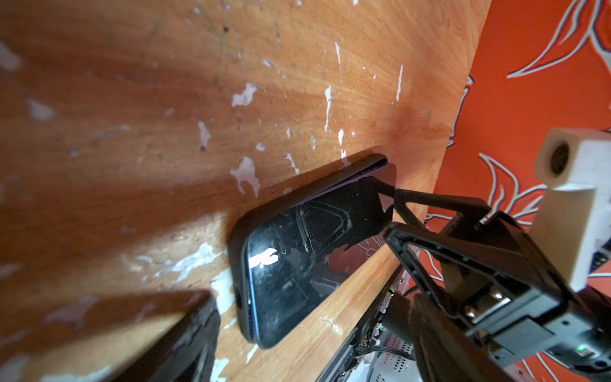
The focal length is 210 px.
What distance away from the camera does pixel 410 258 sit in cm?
15.3

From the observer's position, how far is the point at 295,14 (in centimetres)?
8.7

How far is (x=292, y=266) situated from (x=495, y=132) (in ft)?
1.973

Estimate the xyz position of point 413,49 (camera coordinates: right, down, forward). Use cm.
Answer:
(9.1, -11.1, 18.9)

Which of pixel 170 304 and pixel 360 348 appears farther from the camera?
pixel 360 348

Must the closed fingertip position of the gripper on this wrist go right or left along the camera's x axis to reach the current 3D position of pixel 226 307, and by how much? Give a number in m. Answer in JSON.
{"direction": "left", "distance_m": 0.040}

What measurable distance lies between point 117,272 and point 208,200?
0.106 ft

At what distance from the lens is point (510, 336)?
13.0 cm

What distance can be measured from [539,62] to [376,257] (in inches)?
20.36

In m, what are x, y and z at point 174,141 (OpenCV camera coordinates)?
(-0.042, -0.012, 0.067)

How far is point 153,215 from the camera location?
6.8 centimetres

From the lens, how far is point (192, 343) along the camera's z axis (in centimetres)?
7.8

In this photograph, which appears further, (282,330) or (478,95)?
(478,95)

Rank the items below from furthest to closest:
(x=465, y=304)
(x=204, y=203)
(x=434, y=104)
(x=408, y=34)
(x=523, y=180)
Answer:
(x=523, y=180) → (x=434, y=104) → (x=408, y=34) → (x=465, y=304) → (x=204, y=203)

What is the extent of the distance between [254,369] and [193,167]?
0.134 m

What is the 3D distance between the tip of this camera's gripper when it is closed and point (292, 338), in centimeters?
9.6

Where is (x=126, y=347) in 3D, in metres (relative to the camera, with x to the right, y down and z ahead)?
(-0.063, 0.052, 0.073)

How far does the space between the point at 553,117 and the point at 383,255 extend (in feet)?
1.520

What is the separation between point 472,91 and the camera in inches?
20.11

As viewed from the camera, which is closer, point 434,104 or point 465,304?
point 465,304

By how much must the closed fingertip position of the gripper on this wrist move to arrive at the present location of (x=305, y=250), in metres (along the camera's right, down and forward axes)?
(-0.002, -0.016, 0.026)

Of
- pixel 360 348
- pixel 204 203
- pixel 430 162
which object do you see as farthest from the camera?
pixel 430 162

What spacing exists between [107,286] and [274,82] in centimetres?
8.5

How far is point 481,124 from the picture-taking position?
20.12 inches

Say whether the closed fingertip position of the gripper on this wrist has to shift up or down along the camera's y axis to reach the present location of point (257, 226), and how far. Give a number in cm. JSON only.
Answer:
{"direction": "up", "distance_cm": 3.4}

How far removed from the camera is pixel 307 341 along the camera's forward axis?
0.190 metres

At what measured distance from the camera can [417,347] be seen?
90 millimetres
